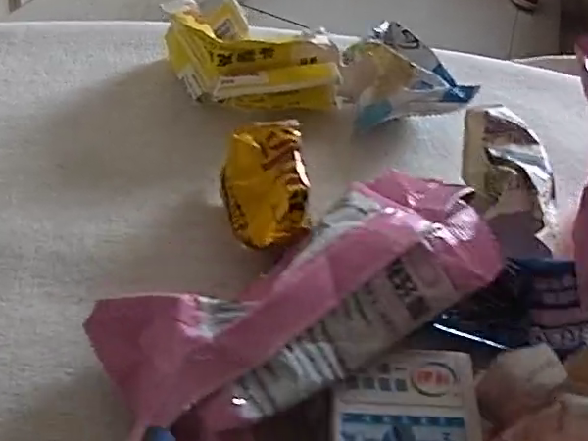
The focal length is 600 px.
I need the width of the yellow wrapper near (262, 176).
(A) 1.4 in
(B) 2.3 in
(A) 1.4 in
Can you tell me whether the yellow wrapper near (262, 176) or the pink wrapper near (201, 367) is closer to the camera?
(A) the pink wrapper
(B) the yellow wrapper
(A) the pink wrapper
